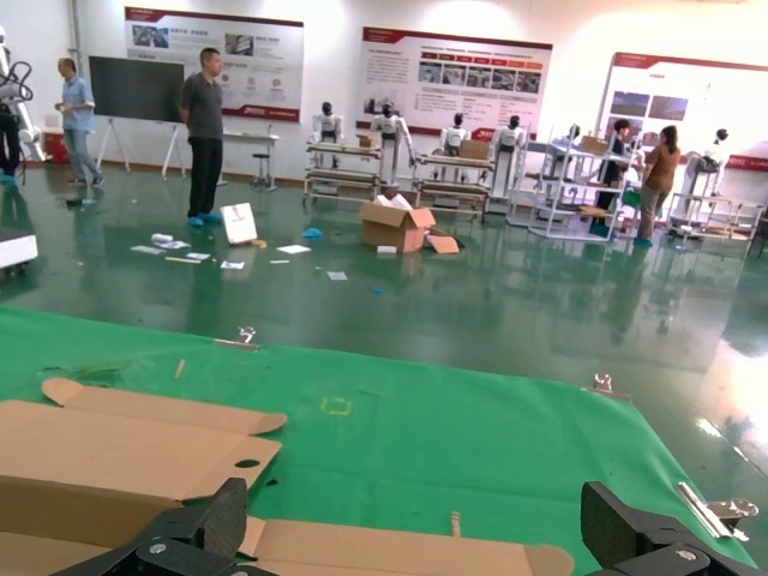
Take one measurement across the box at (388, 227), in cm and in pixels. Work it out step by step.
Physical size ≈ 55.1 cm
Edge pixels: (362, 224), (424, 231)
Size in the image = √((424 - 362)² + (231 - 224)²) = 62 px
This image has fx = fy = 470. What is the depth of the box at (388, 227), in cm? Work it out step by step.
Distance from the camera = focal length × physical size / size in the image = 470 × 55.1 / 62 = 417.7 cm
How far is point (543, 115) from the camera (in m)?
5.248
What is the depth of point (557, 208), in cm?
544.2
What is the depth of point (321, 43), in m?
5.557
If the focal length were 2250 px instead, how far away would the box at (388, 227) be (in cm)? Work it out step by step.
Distance from the camera = focal length × physical size / size in the image = 2250 × 55.1 / 62 = 1999.6 cm
